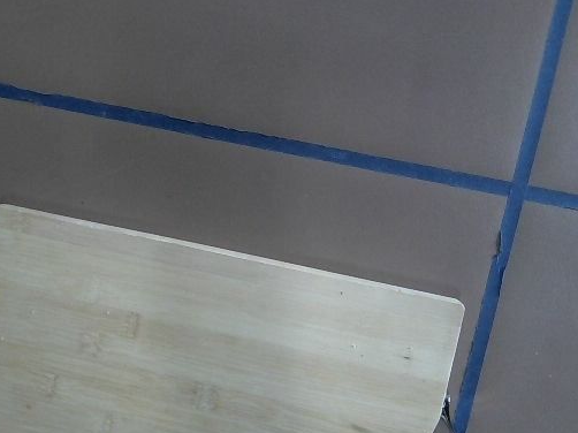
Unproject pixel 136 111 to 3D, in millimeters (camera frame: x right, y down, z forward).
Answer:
(-108, -74, 372)

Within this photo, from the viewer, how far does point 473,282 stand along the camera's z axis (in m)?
0.37

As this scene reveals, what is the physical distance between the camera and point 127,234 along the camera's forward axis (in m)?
0.36

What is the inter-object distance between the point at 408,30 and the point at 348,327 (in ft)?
0.66

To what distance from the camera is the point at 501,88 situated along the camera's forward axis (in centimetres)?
35.7

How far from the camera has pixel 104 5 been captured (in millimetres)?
368

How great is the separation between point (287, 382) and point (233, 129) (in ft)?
0.58

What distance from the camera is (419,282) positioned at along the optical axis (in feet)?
1.21

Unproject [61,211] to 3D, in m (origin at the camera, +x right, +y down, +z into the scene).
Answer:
(-0.165, -0.004, 0.381)

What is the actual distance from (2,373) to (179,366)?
0.429ft

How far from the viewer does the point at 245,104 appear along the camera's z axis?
0.37 meters

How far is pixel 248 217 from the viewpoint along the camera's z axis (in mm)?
373

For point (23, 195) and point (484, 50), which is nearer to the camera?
point (484, 50)

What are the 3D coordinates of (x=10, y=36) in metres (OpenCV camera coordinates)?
(-0.199, -0.129, 0.373)

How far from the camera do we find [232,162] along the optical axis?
371 mm

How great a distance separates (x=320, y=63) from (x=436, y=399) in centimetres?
23.9

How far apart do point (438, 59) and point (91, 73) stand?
23.9 centimetres

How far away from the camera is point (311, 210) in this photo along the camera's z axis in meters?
0.37

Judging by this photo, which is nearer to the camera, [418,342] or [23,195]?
[418,342]

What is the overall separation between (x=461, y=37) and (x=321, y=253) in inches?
6.73
